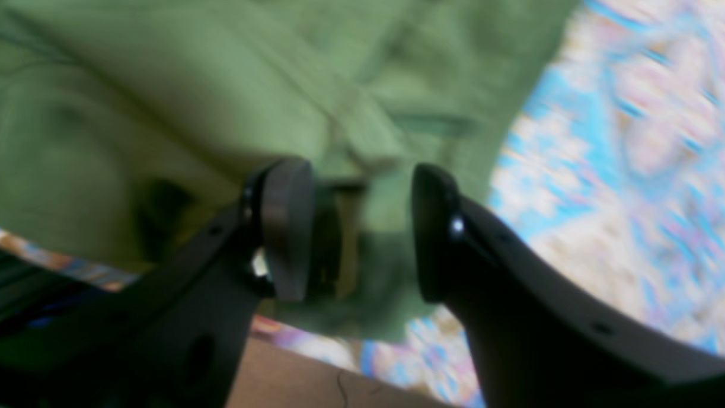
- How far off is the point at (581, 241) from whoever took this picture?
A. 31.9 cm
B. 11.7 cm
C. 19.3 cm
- C
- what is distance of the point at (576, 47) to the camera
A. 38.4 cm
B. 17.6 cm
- B
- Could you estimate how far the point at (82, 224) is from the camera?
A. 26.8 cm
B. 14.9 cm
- B
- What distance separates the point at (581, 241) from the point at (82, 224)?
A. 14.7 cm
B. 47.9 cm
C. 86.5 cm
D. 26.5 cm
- D
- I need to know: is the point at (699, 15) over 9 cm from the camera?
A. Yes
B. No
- A
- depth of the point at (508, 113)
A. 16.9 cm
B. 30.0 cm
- A
